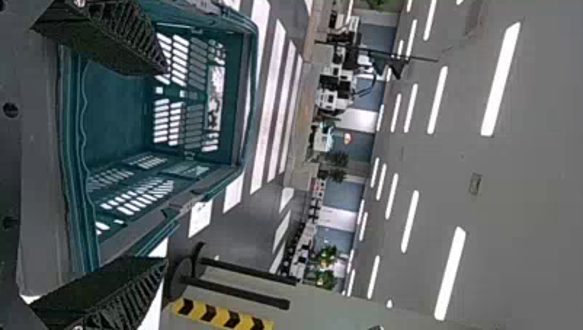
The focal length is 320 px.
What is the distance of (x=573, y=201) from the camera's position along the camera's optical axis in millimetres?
2244

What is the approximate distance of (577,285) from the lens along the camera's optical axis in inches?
81.64

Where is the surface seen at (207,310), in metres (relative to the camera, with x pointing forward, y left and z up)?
(2.394, 0.648, -1.118)

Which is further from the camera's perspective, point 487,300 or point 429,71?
point 429,71

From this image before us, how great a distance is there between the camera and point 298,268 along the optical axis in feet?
30.458

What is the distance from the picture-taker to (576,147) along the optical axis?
7.578 feet

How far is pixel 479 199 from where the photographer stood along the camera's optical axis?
3.612 metres

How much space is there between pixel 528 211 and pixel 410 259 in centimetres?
338.5

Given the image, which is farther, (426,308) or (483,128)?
(426,308)

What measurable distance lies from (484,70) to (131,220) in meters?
4.910

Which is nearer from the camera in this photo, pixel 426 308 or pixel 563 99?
pixel 563 99

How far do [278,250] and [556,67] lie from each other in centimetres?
648.2

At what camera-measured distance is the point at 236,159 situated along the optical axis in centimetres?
45.1

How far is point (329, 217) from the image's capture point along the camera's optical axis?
1408.4cm

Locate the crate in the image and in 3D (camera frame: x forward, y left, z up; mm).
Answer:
[115, 117], at (395, 224, 61)

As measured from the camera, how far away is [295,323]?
8.006ft

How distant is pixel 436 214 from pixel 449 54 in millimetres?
3036

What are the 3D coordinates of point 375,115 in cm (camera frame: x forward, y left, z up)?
(1328.5, -352.4, 207.5)
